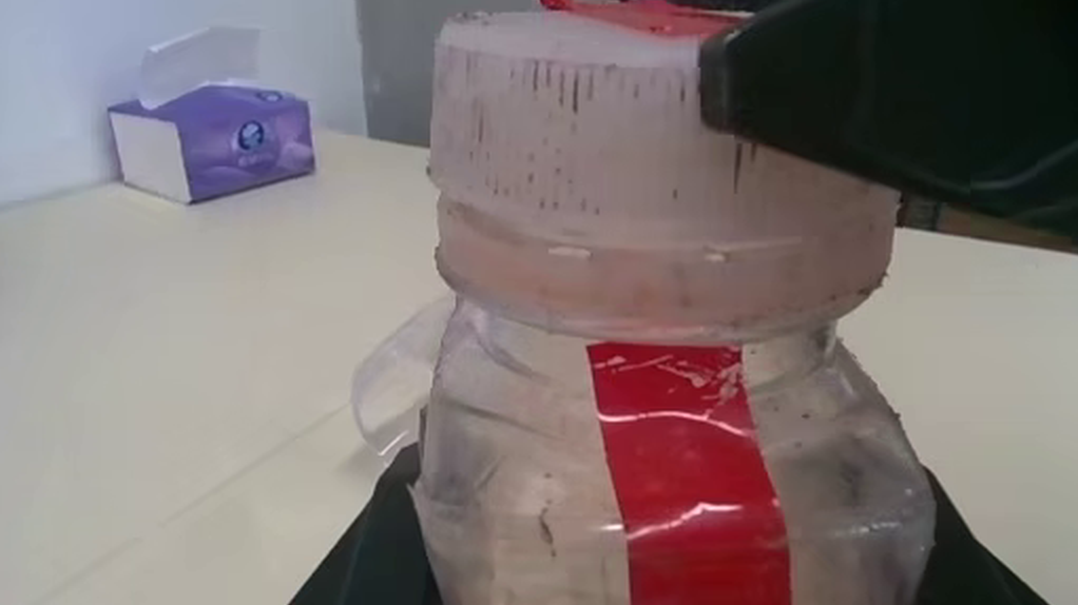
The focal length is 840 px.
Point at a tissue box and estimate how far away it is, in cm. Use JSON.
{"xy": [220, 140], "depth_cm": 60.8}
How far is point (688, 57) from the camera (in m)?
0.05
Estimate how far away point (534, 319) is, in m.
0.06
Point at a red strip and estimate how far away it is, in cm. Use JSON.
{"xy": [707, 555], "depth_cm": 5.7}
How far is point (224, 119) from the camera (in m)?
0.61
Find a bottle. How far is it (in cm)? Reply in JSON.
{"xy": [676, 496], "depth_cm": 5.8}
